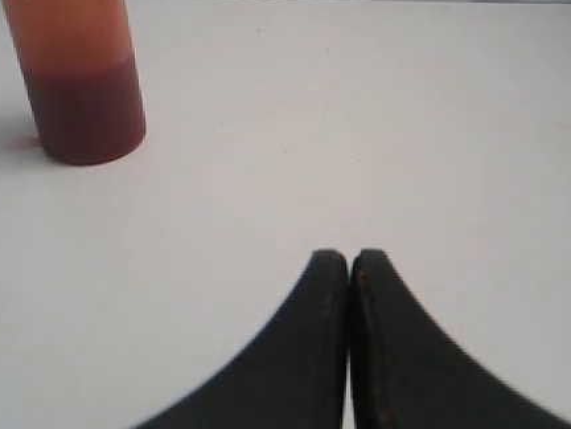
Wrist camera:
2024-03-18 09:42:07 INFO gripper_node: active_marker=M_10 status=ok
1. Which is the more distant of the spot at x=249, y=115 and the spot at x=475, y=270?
the spot at x=249, y=115
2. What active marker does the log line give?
The log line gives the active marker as M_10.
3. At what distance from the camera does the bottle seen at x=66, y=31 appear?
39.0 centimeters
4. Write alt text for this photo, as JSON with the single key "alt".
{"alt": "Black gripper fingers over a white surface, with the lower part of a dark red and orange container at the upper left."}
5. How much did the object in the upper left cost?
The photo doesn't show its price, so I can't tell.
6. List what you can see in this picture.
dark red and orange container, white surface, black gripper fingers
